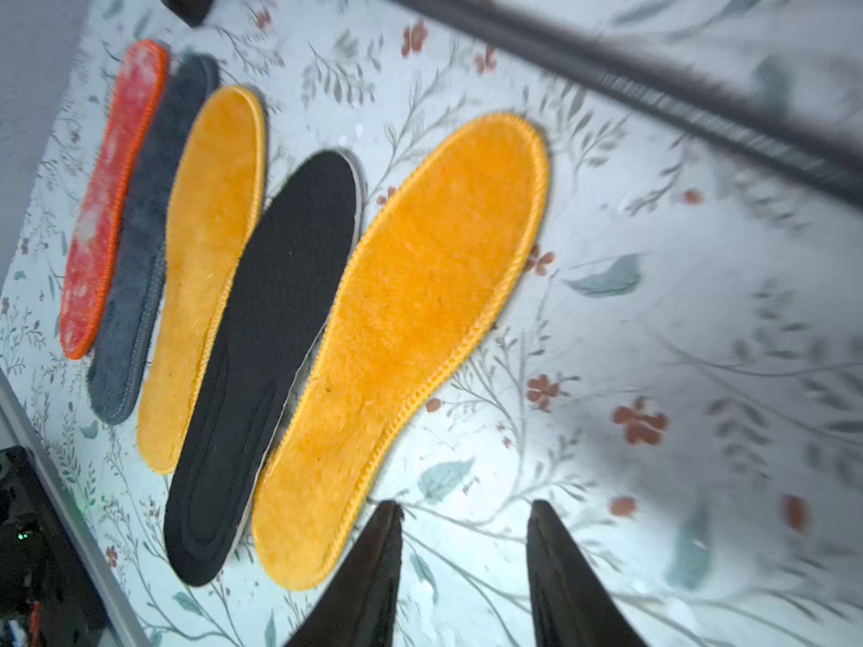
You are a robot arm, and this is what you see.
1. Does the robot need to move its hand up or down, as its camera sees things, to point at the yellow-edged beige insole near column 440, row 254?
up
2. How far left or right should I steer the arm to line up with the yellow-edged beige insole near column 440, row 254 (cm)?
left by 1.2 cm
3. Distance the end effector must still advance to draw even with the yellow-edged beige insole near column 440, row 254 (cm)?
approximately 9.8 cm
